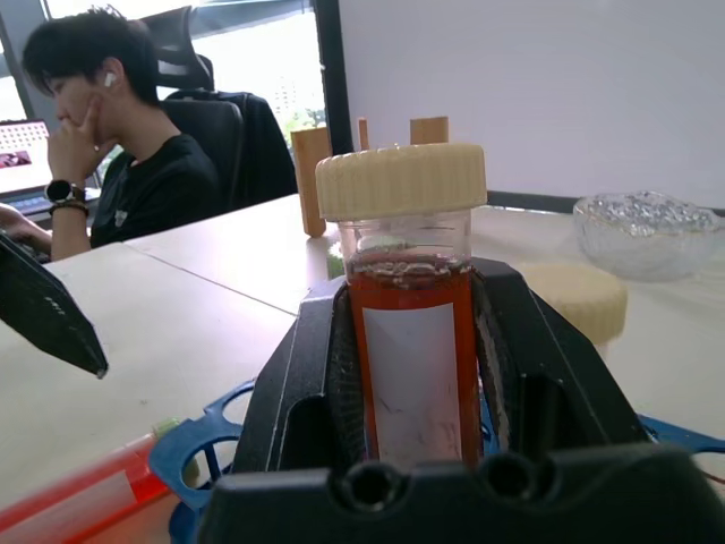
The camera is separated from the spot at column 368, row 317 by 0.09m.
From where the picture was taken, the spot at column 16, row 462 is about 0.23m away.
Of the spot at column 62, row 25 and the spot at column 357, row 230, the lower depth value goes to the spot at column 357, row 230.
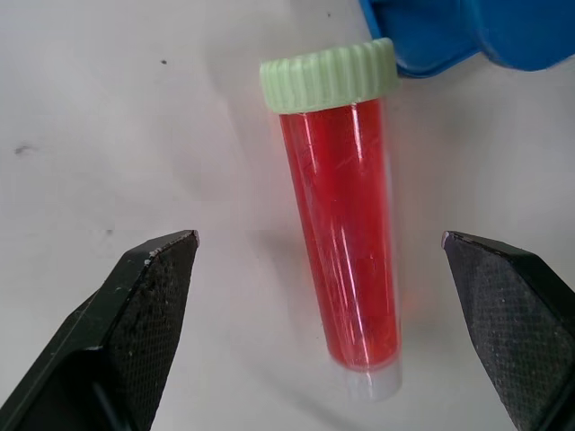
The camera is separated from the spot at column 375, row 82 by 0.09m.
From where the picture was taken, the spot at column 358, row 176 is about 0.10m away.
